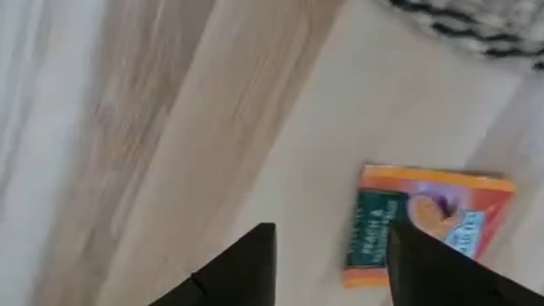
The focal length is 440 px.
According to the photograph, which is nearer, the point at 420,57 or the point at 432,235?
the point at 420,57

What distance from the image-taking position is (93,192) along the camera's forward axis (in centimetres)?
19.1

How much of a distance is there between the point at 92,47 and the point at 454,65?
145 millimetres

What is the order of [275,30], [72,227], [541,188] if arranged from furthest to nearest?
[541,188], [72,227], [275,30]

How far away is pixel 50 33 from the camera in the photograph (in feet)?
0.534

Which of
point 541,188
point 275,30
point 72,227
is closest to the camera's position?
point 275,30

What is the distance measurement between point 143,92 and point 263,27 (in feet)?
0.175

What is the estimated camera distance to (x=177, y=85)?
6.92 inches

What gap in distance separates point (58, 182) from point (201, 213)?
6.1 cm

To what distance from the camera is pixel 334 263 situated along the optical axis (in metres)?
0.223

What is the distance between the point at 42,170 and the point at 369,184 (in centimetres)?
14.2

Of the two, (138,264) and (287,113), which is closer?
(287,113)

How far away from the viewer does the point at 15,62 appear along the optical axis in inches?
6.53

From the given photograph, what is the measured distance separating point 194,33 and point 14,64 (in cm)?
6.7

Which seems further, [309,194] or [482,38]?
[309,194]

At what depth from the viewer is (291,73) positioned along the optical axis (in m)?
0.178

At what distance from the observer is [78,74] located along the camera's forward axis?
0.559 feet

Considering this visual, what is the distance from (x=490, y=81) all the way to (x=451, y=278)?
14.3 centimetres

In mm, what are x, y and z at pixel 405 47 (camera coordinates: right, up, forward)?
(55, 43, 178)

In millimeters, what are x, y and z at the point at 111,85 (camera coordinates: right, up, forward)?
(-62, 26, 173)

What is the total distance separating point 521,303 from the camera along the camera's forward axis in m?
0.062

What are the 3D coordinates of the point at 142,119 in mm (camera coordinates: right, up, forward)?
(-52, 13, 180)

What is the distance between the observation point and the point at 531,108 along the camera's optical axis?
0.196 m
